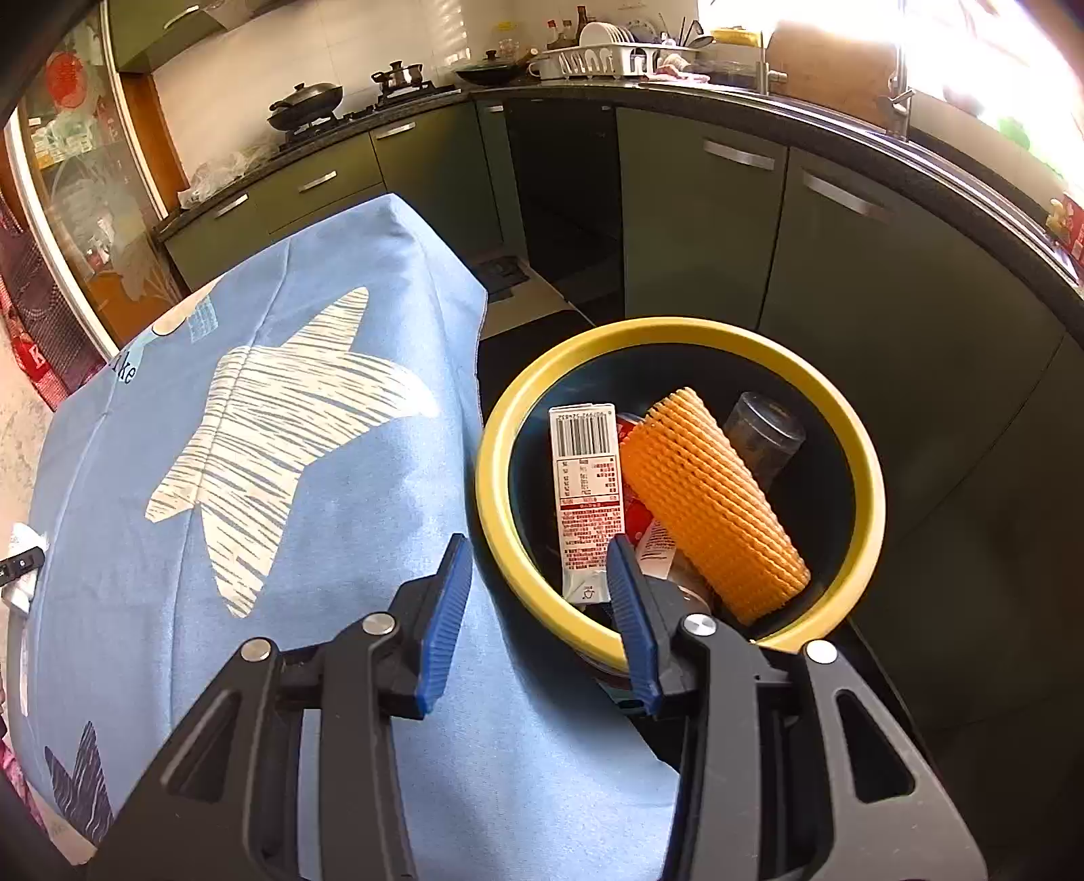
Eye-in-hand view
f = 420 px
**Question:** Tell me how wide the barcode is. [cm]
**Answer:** 3.1 cm

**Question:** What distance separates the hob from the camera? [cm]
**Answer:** 110.8 cm

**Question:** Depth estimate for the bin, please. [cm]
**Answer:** 17.6 cm

